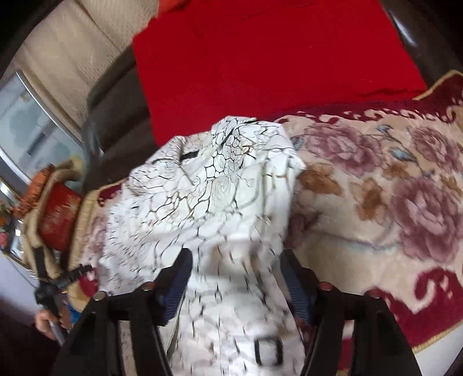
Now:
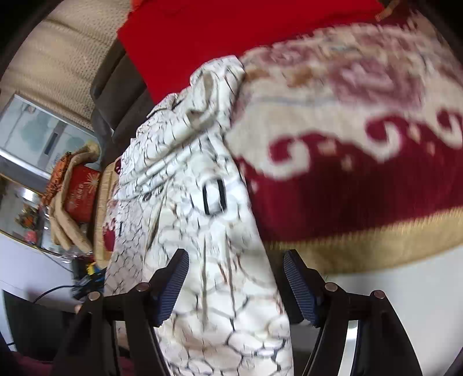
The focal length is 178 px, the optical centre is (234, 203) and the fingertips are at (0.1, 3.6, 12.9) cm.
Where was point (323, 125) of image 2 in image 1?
[384, 282]
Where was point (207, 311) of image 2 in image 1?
out of view
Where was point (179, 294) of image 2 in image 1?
out of view
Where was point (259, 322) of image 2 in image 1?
out of view
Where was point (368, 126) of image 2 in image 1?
[417, 283]
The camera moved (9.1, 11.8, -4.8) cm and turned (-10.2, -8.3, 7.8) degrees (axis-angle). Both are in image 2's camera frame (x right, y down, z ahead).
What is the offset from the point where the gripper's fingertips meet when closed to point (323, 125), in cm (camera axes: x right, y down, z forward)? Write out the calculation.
Same point in image 1: (384, 282)
Lens distortion: too large to triangulate
Estimated depth ~ 15.4 cm
Right of the camera ~ 9.1 cm
Down from the camera ~ -7.9 cm
Offset = (right, down, depth) - fingertips = (9.1, -7.9, 15.4) - (0.1, 3.6, 12.9) = (9.0, -11.5, 2.5) cm
Would the fingertips close on that exact spot? no
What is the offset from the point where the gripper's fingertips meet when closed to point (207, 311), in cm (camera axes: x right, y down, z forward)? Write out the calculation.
Same point in image 1: out of view, so can't triangulate
Estimated depth ~ 16.2 cm
Right of the camera ~ -2.9 cm
Down from the camera ~ 11.6 cm
Offset = (right, down, depth) - fingertips = (-2.9, 11.6, 16.2) - (0.1, 3.6, 12.9) = (-3.0, 8.0, 3.3) cm
Would the fingertips close on that exact spot? no
